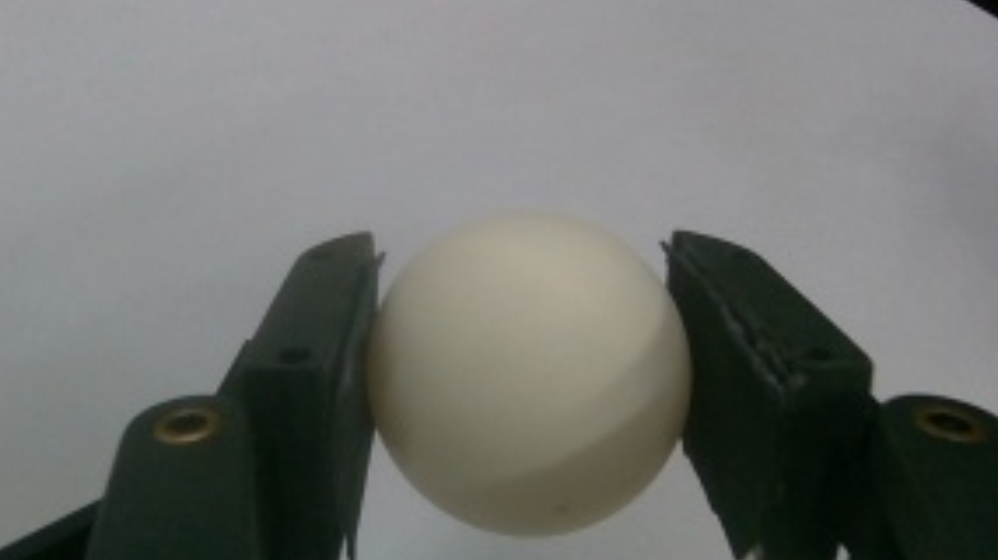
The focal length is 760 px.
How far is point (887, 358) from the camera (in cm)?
25.8
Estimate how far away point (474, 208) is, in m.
0.26
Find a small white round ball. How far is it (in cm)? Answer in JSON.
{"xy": [530, 369], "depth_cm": 6.9}
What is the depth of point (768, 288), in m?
0.08
